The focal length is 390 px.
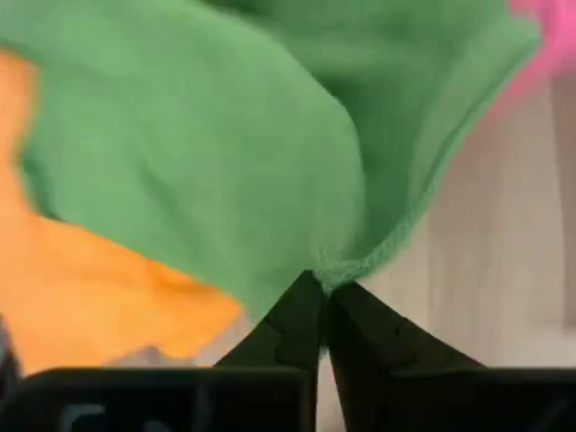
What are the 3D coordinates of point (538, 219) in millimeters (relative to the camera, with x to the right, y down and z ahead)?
(152, 2, 234)

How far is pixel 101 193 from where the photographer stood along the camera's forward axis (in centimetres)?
28.3

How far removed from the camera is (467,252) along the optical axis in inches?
9.76

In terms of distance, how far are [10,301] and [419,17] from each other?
0.393 meters

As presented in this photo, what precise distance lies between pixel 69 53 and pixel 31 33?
0.033m

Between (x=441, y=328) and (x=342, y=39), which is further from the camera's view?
(x=441, y=328)

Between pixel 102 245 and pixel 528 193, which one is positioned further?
pixel 102 245

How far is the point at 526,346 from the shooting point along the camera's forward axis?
24.9cm

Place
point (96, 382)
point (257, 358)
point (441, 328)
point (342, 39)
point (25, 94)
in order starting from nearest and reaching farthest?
point (96, 382) < point (257, 358) < point (342, 39) < point (441, 328) < point (25, 94)

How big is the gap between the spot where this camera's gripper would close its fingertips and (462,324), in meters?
0.190

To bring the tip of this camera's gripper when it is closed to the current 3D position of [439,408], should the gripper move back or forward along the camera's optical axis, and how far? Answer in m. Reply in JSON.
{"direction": "back", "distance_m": 0.064}

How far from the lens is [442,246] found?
25.2 centimetres

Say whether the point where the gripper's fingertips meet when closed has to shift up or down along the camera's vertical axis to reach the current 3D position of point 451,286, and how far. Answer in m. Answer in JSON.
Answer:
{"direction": "down", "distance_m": 0.027}

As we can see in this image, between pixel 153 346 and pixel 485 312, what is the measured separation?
0.249 meters

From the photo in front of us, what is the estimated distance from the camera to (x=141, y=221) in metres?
0.275

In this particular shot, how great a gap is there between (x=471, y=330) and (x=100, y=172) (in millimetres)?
281

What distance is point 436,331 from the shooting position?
0.263 m

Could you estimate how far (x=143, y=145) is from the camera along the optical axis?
0.865 ft

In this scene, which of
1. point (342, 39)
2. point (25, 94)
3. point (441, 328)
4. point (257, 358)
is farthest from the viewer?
point (25, 94)

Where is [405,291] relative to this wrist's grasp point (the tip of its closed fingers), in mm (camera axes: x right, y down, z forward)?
(69, 32, 154)

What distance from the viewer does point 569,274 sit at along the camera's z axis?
235mm

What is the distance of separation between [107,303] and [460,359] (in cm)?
31.8

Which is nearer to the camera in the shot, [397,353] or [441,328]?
[397,353]

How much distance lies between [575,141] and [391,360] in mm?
229

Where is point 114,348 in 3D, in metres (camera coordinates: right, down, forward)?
(-0.146, 0.112, 0.325)

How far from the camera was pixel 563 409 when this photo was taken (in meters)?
0.036

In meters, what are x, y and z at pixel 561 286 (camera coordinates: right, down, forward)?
(0.169, 0.044, 0.237)
